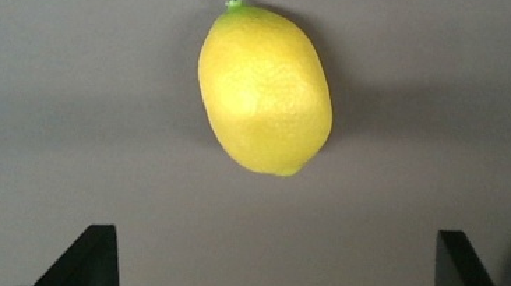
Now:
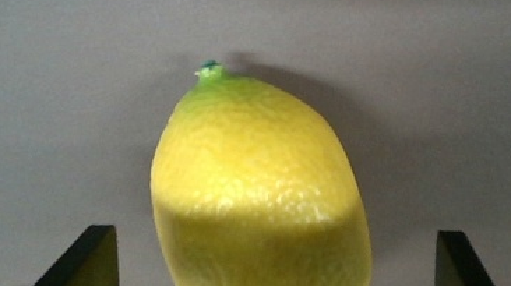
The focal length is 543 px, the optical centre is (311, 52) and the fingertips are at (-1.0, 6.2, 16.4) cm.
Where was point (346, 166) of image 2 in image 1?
[318, 61]
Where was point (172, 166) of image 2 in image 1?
[214, 54]
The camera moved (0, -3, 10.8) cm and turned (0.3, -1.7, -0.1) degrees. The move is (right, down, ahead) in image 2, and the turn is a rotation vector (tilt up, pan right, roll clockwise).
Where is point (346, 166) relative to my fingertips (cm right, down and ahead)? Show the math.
Same point in image 1: (318, 61)
Lens distortion: small
With the camera's turn undone = (318, 61) rotated by (-0.3, 1.7, 0.1) degrees = (334, 64)
Disparity in y = 64 - 166 = -102 px
Pixels from centre = 64 - 52 = 12 px
Depth = (focal length · move down - pixels from centre · move ahead) / disparity = (543 · (-3) - 12 · 10.8) / (-102) = (-1629 - 129.6) / (-102) = -1758.6 / (-102) = 17.2 cm
Right of the camera = (x - centre x) · depth / focal length = (346 - 311) · 17.2 / 543 = 1.1 cm
Down from the camera = (y - centre y) · depth / focal length = (166 - 52) · 17.2 / 543 = 3.6 cm
From the fingertips = (right, down, depth) - fingertips = (1.1, 3.6, 17.2) - (-1.0, 6.2, 16.4) = (2.1, -2.6, 0.8) cm
Between the fingers? no
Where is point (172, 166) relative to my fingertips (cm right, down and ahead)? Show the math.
Same point in image 1: (214, 54)
Lens distortion: small
With the camera's turn undone = (214, 54) rotated by (-0.3, 1.7, 0.1) degrees = (231, 57)
Disparity in y = 57 - 166 = -109 px
Pixels from centre = 57 - 52 = 5 px
Depth = (focal length · move down - pixels from centre · move ahead) / disparity = (543 · (-3) - 5 · 10.8) / (-109) = (-1629 - 54) / (-109) = -1683 / (-109) = 15.4 cm
Right of the camera = (x - centre x) · depth / focal length = (172 - 311) · 15.4 / 543 = -3.9 cm
Down from the camera = (y - centre y) · depth / focal length = (166 - 52) · 15.4 / 543 = 3.2 cm
From the fingertips = (right, down, depth) - fingertips = (-3.9, 3.2, 15.4) - (-1.0, 6.2, 16.4) = (-2.9, -3.0, -1.0) cm
Between the fingers? no
